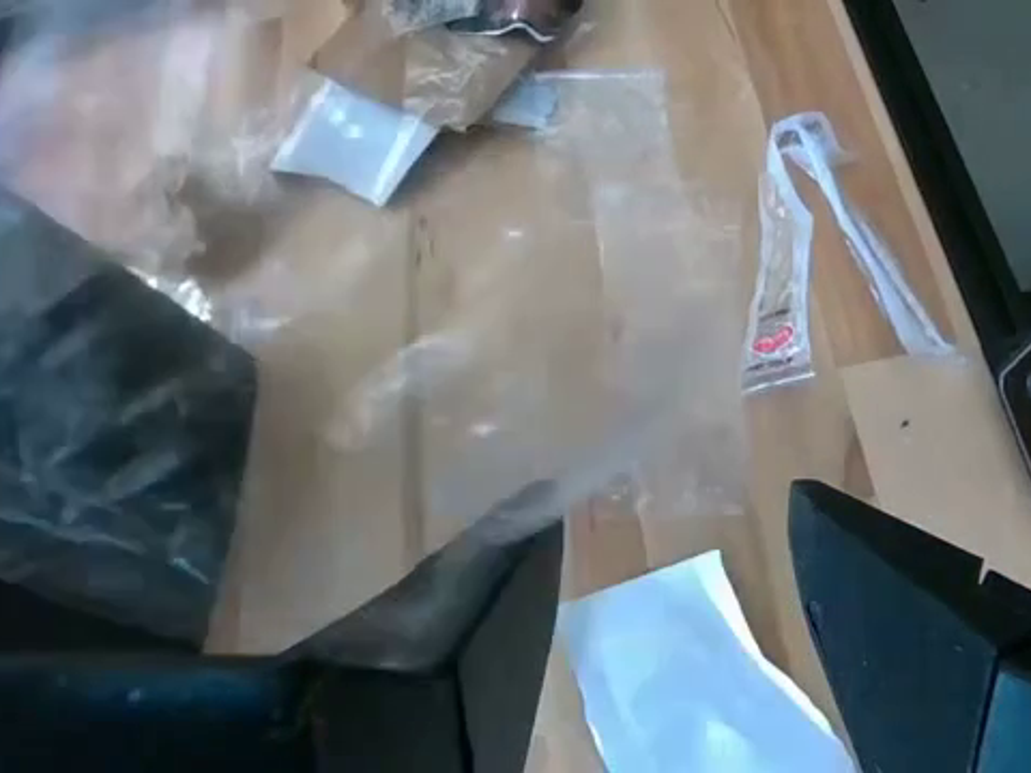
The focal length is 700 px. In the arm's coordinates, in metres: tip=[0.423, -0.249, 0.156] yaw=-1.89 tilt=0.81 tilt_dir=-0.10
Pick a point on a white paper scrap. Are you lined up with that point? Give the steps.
White paper scrap: pixel (679, 666)
Spot straight below the gripper: (735, 625)
Error right in the picture: about -0.020 m
Error up in the picture: about -0.013 m
Picture right, in the arm's axes = (cos(yaw), sin(yaw)) = (cos(-1.89), sin(-1.89)) = (-0.314, -0.949)
Picture up, in the arm's axes = (-sin(yaw), cos(yaw)) = (0.949, -0.314)
Move = error right * picture right + error up * picture up = -0.020 * (-0.314, -0.949) + (-0.013) * (0.949, -0.314) = (-0.006, 0.023) m
Target = tip + move = (0.423, -0.249) + (-0.006, 0.023) = (0.417, -0.226) m
Length of the move = sqrt((-0.006)^2 + 0.023^2) = 0.024 m
Lined up (within 0.02 m)? 0.024 >= 0.02, so no
